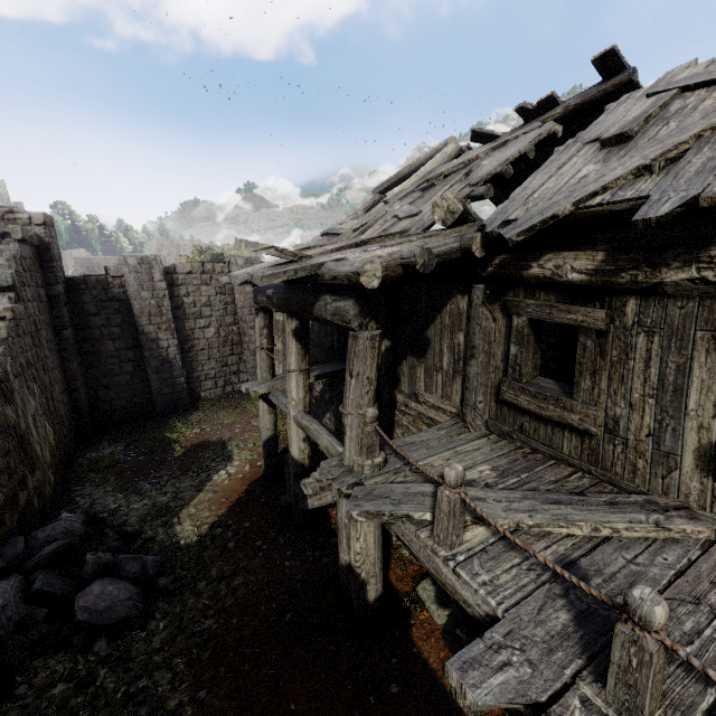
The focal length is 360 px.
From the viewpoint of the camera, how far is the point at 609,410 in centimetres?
411

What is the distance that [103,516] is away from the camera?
8.18m

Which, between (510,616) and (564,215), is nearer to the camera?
(510,616)

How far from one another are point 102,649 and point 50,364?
888cm

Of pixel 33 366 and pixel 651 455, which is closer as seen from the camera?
pixel 651 455

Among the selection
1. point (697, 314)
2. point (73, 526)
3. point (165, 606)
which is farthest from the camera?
point (73, 526)

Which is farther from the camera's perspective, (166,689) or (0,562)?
(0,562)

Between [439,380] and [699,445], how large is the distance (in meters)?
3.56

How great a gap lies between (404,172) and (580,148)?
8.94m

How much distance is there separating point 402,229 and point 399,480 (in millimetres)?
4485

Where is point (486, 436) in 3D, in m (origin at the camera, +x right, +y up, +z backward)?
(1.94, -1.19, -5.41)

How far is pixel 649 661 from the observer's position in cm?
196

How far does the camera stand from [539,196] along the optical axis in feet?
15.0

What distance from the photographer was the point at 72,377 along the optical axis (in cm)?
1216

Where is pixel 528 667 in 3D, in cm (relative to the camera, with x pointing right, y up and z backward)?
(113, -205, -237)

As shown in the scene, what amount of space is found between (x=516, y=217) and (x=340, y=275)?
2.32 m

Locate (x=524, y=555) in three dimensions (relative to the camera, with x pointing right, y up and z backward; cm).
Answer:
(150, -178, -323)

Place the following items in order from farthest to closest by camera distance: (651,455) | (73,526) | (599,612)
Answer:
1. (73,526)
2. (651,455)
3. (599,612)

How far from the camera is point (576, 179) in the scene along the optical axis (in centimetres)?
438

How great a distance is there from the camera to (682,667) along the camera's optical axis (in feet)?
7.56

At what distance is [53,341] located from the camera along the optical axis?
11266 millimetres

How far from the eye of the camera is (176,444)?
11430 millimetres

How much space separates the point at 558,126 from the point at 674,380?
19.0 feet
